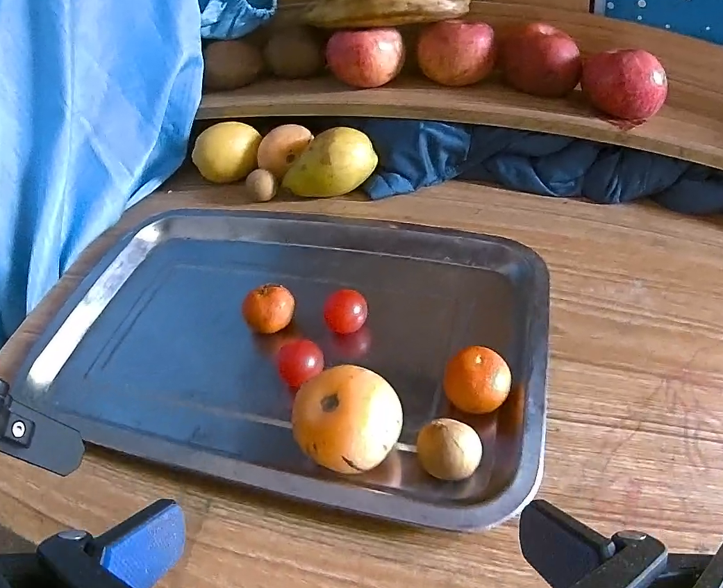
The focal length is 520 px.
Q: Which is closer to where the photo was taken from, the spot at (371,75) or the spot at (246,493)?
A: The spot at (246,493).
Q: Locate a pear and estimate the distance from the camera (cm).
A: (333,162), 37.9 cm
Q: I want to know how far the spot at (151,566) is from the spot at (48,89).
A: Best guess: 36.7 cm.
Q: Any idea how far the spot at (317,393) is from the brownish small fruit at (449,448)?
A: Around 6.0 cm.
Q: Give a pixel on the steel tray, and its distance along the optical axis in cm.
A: (124,276), 35.0 cm
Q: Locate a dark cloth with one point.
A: (589,169)
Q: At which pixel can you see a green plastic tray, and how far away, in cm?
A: The camera can't see the green plastic tray from here.
